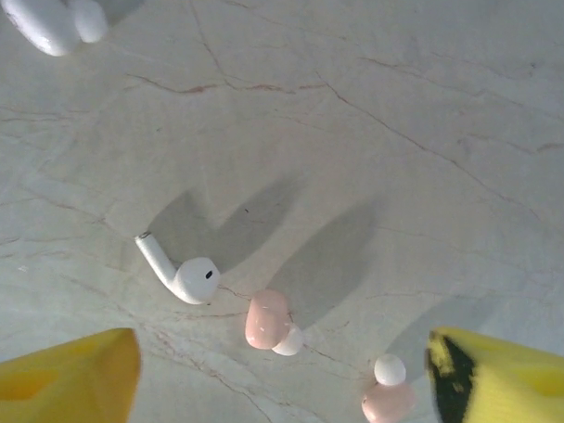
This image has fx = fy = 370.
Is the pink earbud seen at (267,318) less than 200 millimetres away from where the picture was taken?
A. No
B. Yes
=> B. Yes
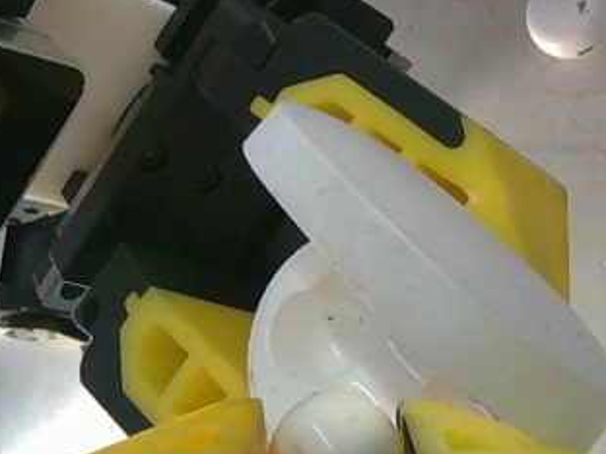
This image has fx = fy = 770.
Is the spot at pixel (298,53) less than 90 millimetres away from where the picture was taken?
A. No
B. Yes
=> A. No
